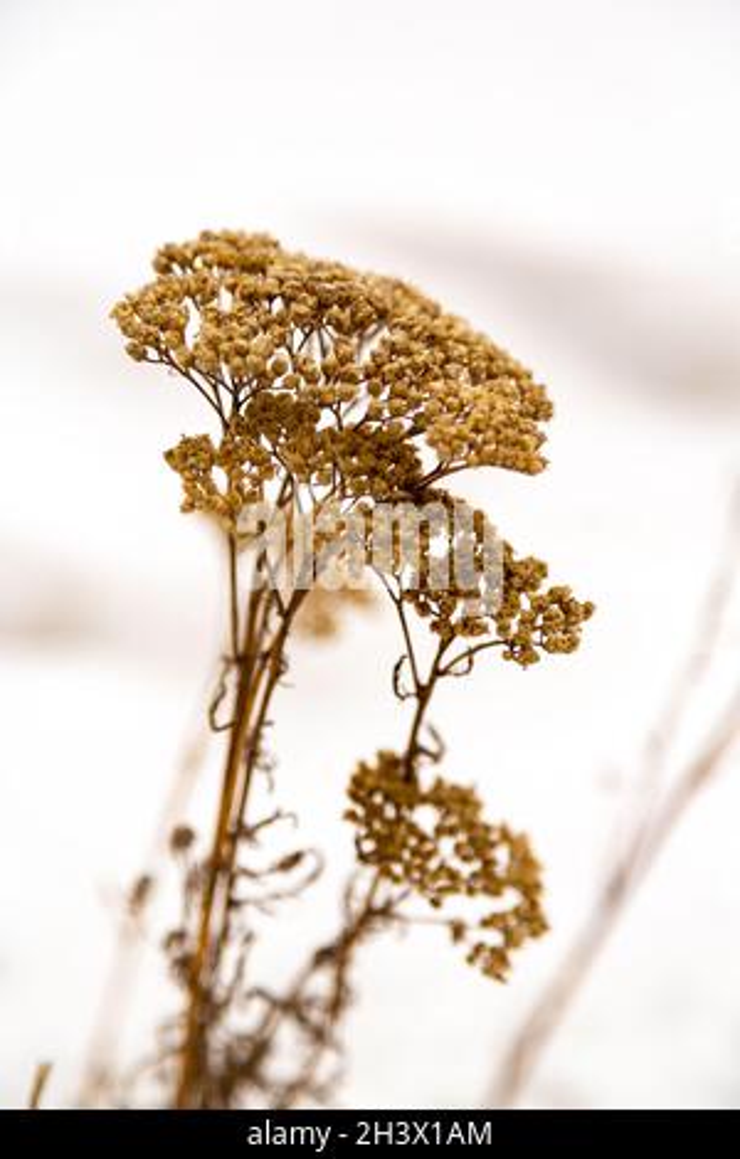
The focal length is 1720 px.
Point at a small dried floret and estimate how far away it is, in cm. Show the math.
Location: (450, 856)
Edges: (358, 768), (529, 938)
Apparent size = √((529 - 358)² + (938 - 768)²) = 241 px
Actual size ≈ 3.7 cm
Distance from the camera = focal length · actual size / apparent size = 1720 · 3.7 / 241 = 26.4 cm
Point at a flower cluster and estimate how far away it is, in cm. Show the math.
Location: (326, 376)
Edges: (114, 311), (538, 440)
Apparent size = √((538 - 114)² + (440 - 311)²) = 443 px
Actual size ≈ 6.2 cm
Distance from the camera = focal length · actual size / apparent size = 1720 · 6.2 / 443 = 24.1 cm
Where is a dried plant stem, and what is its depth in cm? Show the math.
Location: (230, 800)
Edges: (186, 1105), (260, 563)
Apparent size = √((260 - 186)² + (1105 - 563)²) = 547 px
Actual size ≈ 8.4 cm
Distance from the camera = focal length · actual size / apparent size = 1720 · 8.4 / 547 = 26.4 cm
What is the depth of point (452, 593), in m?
0.241
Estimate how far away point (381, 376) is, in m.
0.240
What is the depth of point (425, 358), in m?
0.240
